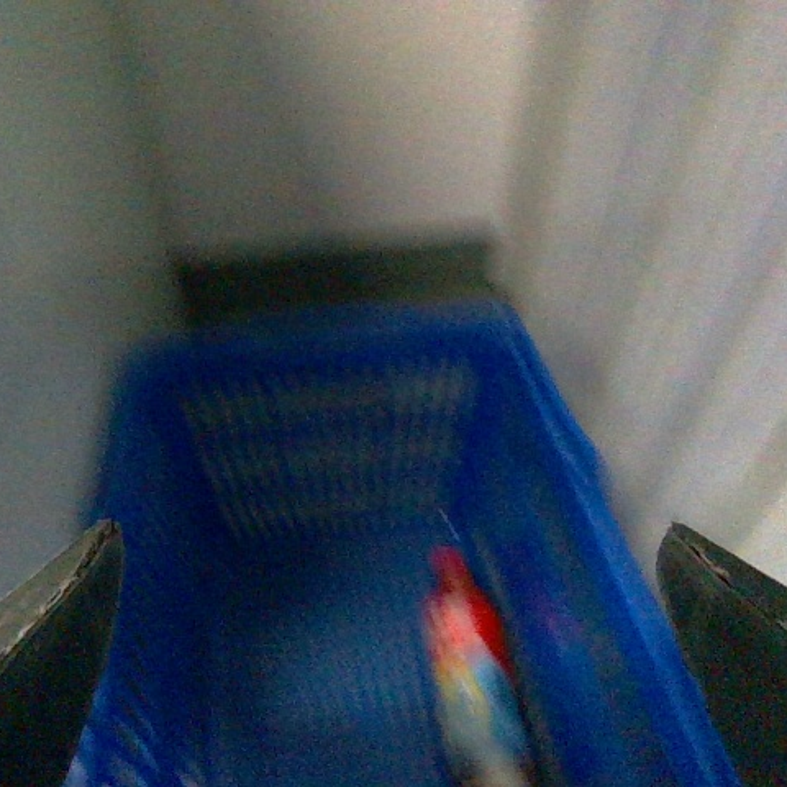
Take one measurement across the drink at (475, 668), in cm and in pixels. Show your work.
Actual span: about 6.5 cm
Edges: (433, 677), (510, 661)
Apparent span = sqrt((510 - 433)^2 + (677 - 661)^2) = 79 px
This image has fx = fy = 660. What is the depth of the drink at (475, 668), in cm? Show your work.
Distance = focal length * actual span / apparent span = 660 * 6.5 / 79 = 54.3 cm
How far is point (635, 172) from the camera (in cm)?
48.1
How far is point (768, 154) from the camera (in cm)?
35.3
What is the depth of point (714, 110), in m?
0.390
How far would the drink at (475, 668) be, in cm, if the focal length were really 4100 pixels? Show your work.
Distance = focal length * actual span / apparent span = 4100 * 6.5 / 79 = 337.3 cm
